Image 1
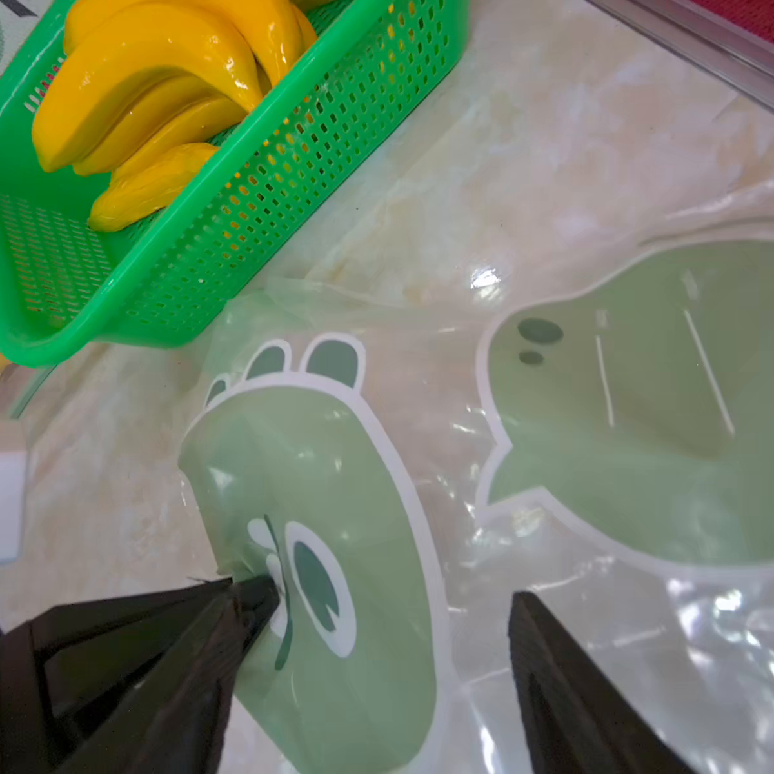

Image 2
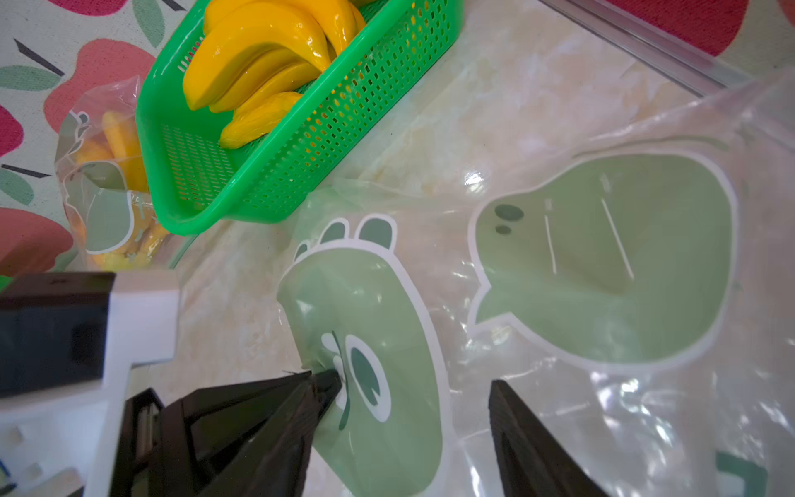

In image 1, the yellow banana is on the left.
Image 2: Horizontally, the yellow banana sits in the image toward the left.
